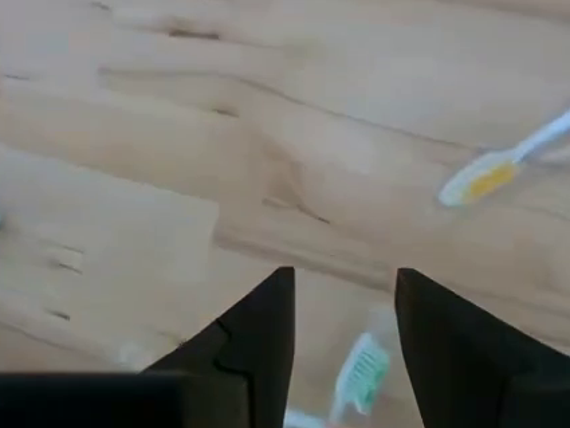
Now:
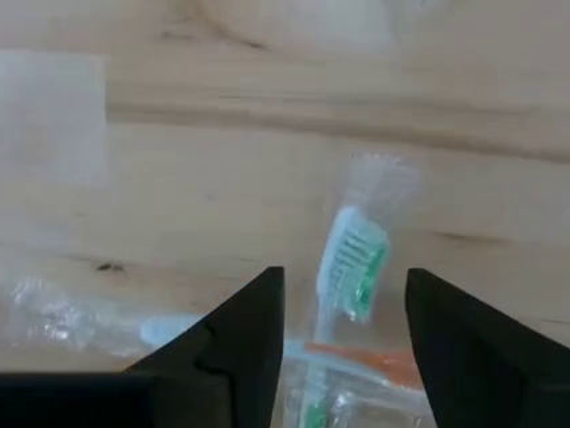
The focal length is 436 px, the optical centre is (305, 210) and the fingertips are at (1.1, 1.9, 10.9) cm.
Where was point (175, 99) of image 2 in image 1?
[262, 241]
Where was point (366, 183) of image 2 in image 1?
[381, 319]
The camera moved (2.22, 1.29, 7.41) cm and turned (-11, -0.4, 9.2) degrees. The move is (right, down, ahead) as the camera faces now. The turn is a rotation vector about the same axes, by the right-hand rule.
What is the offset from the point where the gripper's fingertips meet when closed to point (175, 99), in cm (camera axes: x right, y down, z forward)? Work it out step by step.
Same point in image 1: (262, 241)
Lens distortion: small
Without the rotation = (262, 241) rotated by (11, 0.4, -9.2) degrees = (264, 164)
Shift in x = 264 − 175 = 89 px
Pixels from centre = 264 − 305 = -41 px
Depth = (focal length × move right − pixels from centre × move ahead) ÷ shift = (436 × 2.22 − (-41) × 7.41) ÷ 89 = (967.92 − (-303.81)) ÷ 89 = 1271.73 ÷ 89 = 14.3 cm
Right of the camera = (x − centre x) × depth ÷ focal length = (175 − 305) × 14.3 ÷ 436 = -4.3 cm
Down from the camera = (y − centre y) × depth ÷ focal length = (99 − 210) × 14.3 ÷ 436 = -3.6 cm
Offset = (right, down, depth) − fingertips = (-4.3, -3.6, 14.3) − (1.1, 1.9, 10.9) = (-5.4, -5.5, 3.4) cm
Between the fingers? no
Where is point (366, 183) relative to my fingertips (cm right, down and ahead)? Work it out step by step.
Same point in image 1: (381, 319)
Lens distortion: small
Without the rotation = (381, 319) rotated by (11, 0.4, -9.2) degrees = (392, 220)
Shift in y = 220 − 183 = 37 px
Pixels from centre = 220 − 210 = 10 px
Depth = (focal length × move down − pixels from centre × move ahead) ÷ shift = (436 × 1.29 − 10 × 7.41) ÷ 37 = (562.44 − 74.1) ÷ 37 = 488.34 ÷ 37 = 13.2 cm
Right of the camera = (x − centre x) × depth ÷ focal length = (366 − 305) × 13.2 ÷ 436 = 1.8 cm
Down from the camera = (y − centre y) × depth ÷ focal length = (183 − 210) × 13.2 ÷ 436 = -0.8 cm
Offset = (right, down, depth) − fingertips = (1.8, -0.8, 13.2) − (1.1, 1.9, 10.9) = (0.7, -2.7, 2.3) cm
Between the fingers? no
